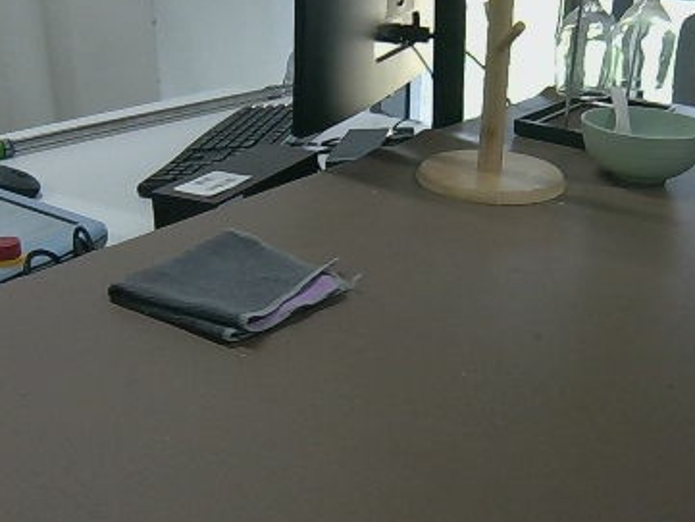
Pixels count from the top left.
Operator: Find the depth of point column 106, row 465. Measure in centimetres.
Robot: 46 centimetres
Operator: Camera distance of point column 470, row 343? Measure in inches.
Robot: 23 inches
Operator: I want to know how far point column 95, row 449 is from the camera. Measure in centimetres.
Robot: 47 centimetres
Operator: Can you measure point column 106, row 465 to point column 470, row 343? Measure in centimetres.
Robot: 24 centimetres
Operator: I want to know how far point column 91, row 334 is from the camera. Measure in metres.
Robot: 0.59 metres
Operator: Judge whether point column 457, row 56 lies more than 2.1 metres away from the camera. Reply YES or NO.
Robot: NO
